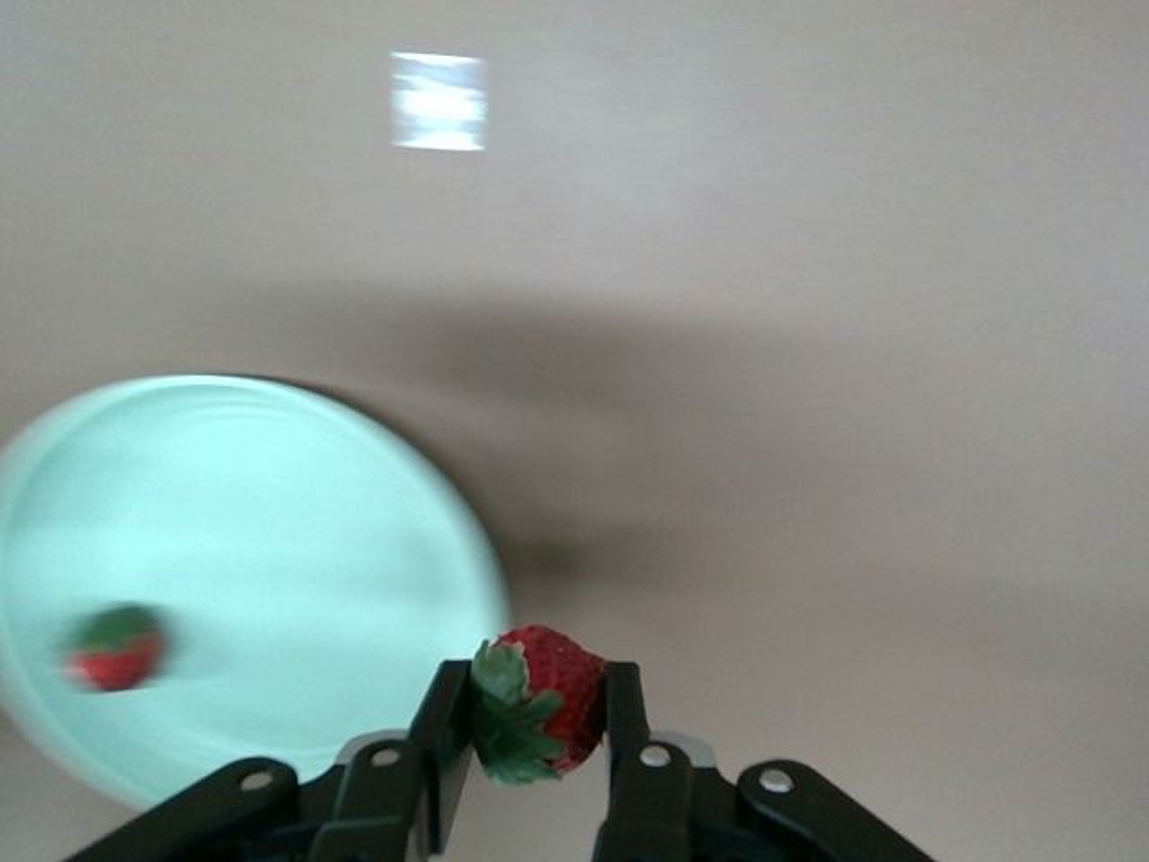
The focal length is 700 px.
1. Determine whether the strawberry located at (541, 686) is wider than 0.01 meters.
Yes.
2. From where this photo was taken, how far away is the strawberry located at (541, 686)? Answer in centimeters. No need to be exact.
14 centimeters.
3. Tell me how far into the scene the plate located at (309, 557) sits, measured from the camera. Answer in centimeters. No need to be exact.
28 centimeters.
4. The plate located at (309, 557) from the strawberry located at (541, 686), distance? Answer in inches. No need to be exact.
7 inches.
